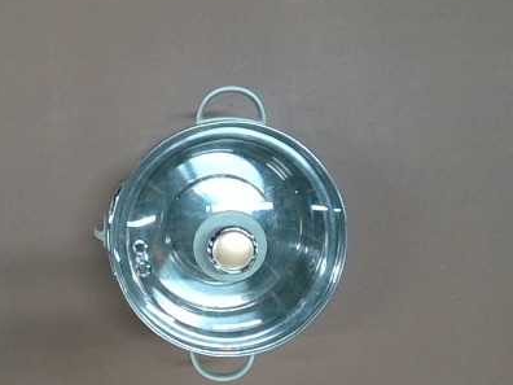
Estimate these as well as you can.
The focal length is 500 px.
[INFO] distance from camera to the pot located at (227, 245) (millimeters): 463
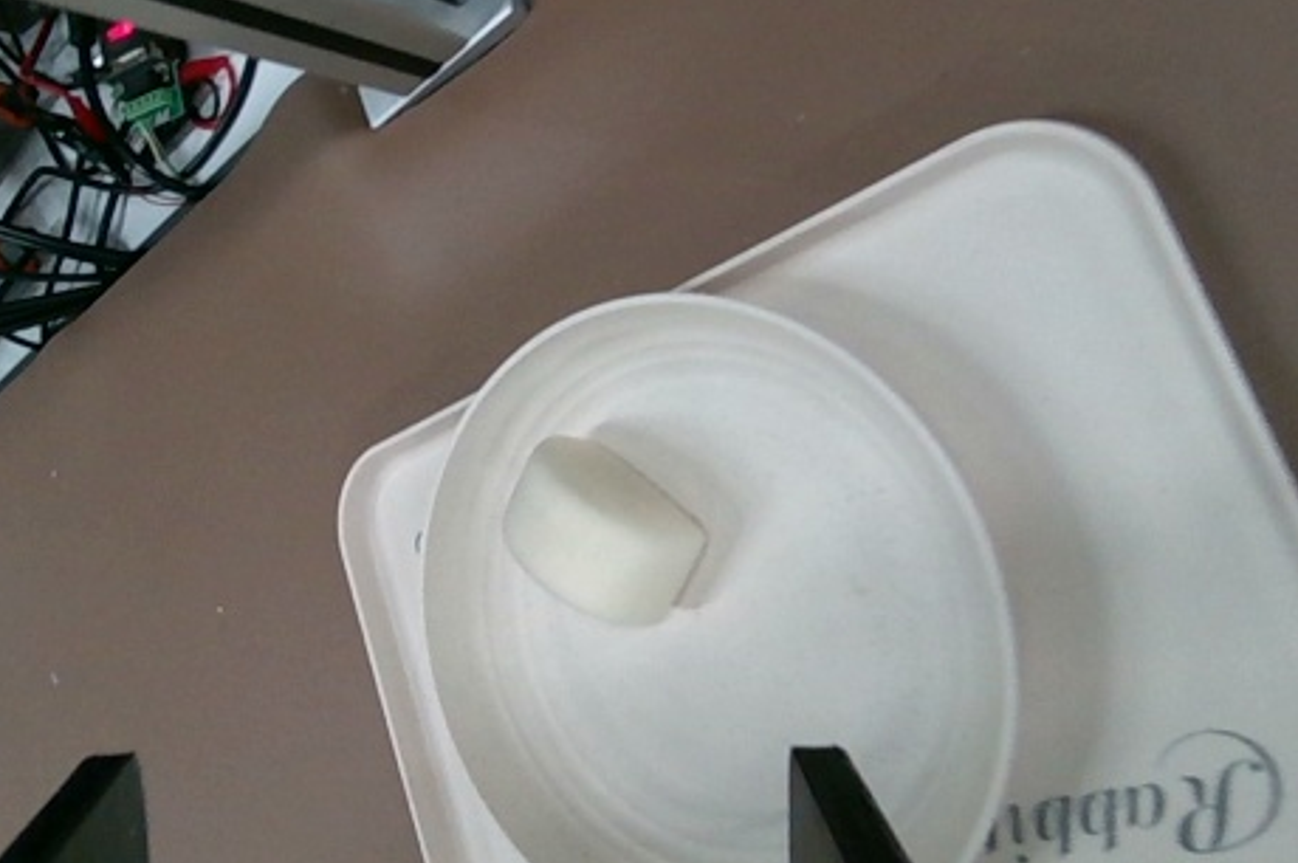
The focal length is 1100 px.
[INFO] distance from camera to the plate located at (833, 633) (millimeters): 320
